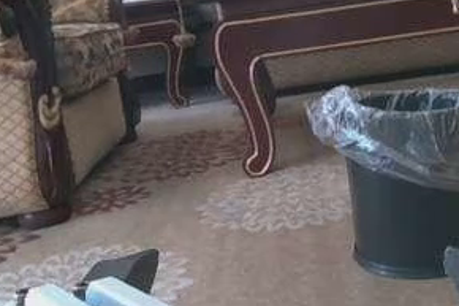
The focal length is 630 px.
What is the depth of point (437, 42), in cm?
267.7
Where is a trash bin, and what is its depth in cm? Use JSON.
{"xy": [412, 145], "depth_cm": 93.7}
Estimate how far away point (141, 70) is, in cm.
347.9
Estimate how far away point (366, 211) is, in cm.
101.5
